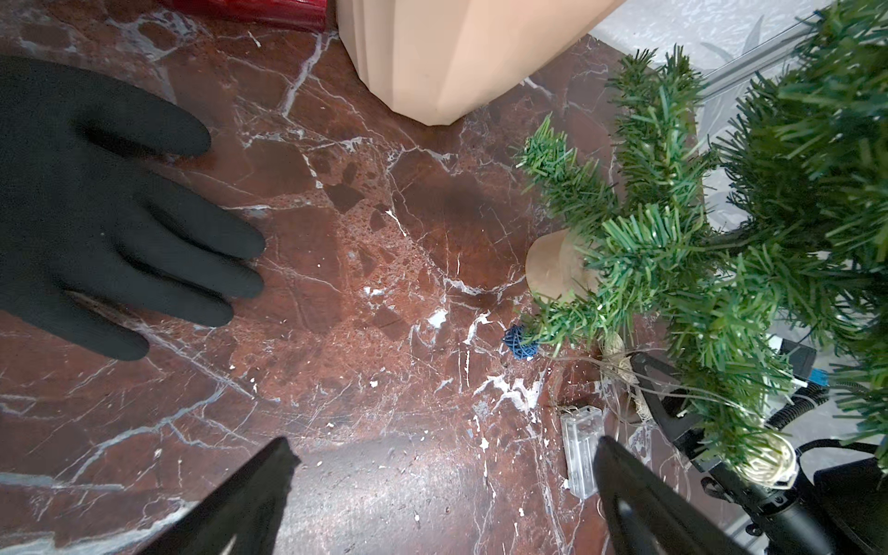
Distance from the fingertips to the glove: 8.4 in.
